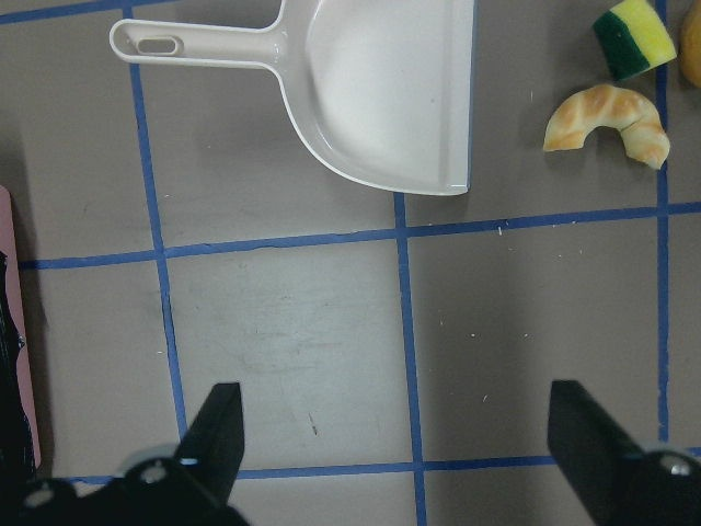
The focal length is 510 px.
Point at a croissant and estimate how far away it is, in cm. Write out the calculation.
Position in the image: (605, 104)
Opposite edges: (553, 113), (664, 131)
Span in pixels = sqrt((664 - 553)^2 + (131 - 113)^2) = 112 px
Actual span: about 9.4 cm
Distance from the camera = focal length * actual span / span in pixels = 510 * 9.4 / 112 = 42.8 cm
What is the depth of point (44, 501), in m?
0.09
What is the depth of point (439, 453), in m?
0.51
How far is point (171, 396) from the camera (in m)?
0.53
